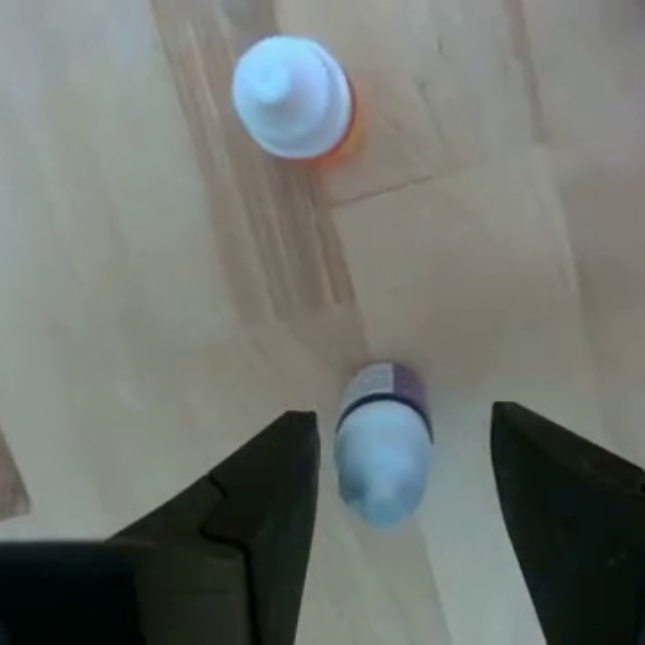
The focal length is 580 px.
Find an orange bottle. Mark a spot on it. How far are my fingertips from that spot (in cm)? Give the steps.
Where the fingertips would meet: pixel (407, 422), depth ≈ 10.9 cm
Orange bottle: pixel (294, 99), depth ≈ 8.4 cm
Ahead = object depth − fingertip depth = 8.4 − 10.9 = -2.5 cm
Right of the fingertips ≈ -1.9 cm
Down from the fingertips ≈ -5.1 cm
Straight-line distance = √(ahead² + right² + down²) = √((-2.5)² + (-1.9)² + (-5.1)²) = 6.0 cm
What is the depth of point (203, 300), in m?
0.13
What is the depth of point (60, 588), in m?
0.04
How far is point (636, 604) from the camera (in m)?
0.06
